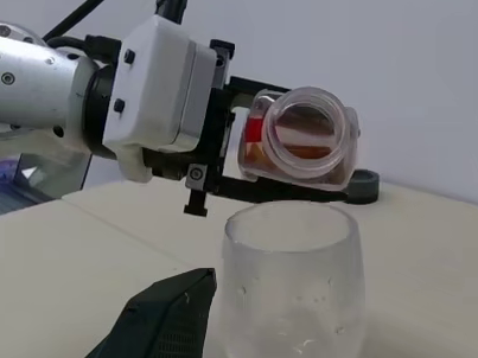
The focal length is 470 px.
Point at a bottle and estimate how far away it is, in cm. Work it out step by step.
Position in the image: (301, 133)
Opposite edges: (244, 127), (356, 144)
Span in the image = sqrt((356 - 244)^2 + (144 - 127)^2) = 113 px
Physical span: about 4.9 cm
Depth = focal length * physical span / span in the image = 470 * 4.9 / 113 = 20.4 cm
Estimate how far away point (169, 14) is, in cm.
21.2
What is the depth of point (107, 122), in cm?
21.0
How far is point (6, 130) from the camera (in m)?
0.23
